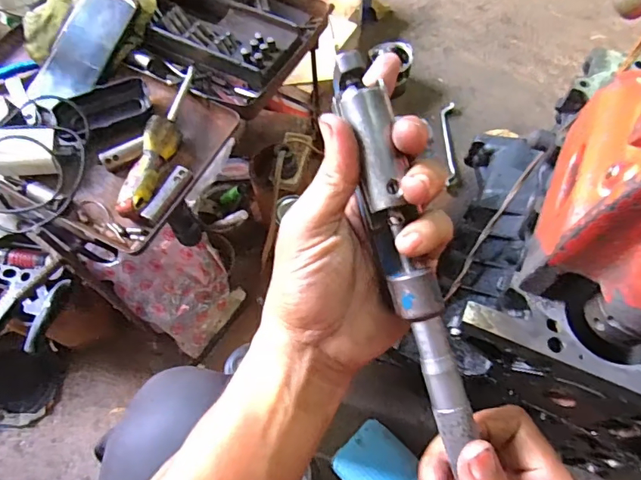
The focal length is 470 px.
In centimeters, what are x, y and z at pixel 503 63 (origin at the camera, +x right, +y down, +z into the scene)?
(42.5, -40.6, 111.3)

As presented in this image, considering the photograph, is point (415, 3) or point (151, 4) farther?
point (415, 3)

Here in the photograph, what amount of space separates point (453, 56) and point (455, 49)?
0.96 inches

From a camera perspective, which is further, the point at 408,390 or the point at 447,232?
the point at 408,390

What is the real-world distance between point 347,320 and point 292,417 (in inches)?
2.34

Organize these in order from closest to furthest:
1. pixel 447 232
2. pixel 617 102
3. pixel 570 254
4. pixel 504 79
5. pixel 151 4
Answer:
pixel 447 232 < pixel 570 254 < pixel 617 102 < pixel 151 4 < pixel 504 79

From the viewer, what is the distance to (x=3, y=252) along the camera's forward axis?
2.199ft

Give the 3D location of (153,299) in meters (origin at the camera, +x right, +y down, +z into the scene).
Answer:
(-0.252, 0.090, 0.704)

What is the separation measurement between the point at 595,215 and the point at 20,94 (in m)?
0.624

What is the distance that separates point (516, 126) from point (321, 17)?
0.550 m

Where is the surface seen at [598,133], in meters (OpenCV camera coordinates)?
(0.271, -0.103, 0.467)

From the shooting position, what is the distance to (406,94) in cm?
105.5

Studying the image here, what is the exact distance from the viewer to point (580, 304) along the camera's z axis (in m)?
0.461

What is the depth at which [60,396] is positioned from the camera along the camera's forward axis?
29.58 inches

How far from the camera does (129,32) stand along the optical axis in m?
0.581

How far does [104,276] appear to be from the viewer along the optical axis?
0.711 metres

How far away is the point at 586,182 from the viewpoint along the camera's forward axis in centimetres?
43.8

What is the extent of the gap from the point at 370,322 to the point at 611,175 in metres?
0.295

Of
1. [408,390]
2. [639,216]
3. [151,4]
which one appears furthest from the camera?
[408,390]

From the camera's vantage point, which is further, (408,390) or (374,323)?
(408,390)

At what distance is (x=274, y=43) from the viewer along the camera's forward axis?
0.566 metres

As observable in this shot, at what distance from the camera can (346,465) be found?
691mm

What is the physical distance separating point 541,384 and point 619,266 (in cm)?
19.7
